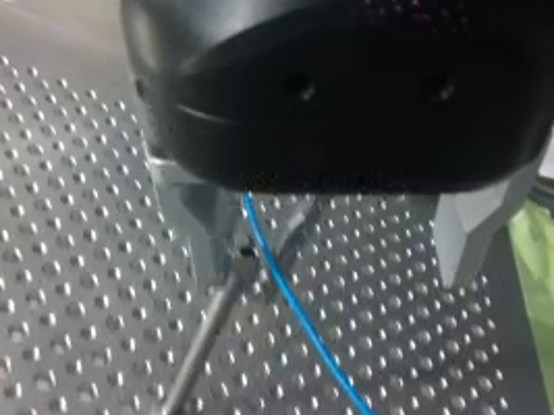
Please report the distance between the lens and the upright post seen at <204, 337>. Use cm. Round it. 25
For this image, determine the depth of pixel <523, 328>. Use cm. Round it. 43
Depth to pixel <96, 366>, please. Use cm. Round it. 30
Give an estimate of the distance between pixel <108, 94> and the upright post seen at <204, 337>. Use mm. 251
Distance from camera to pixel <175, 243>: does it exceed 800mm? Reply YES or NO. NO
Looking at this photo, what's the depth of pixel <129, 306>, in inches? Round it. 13
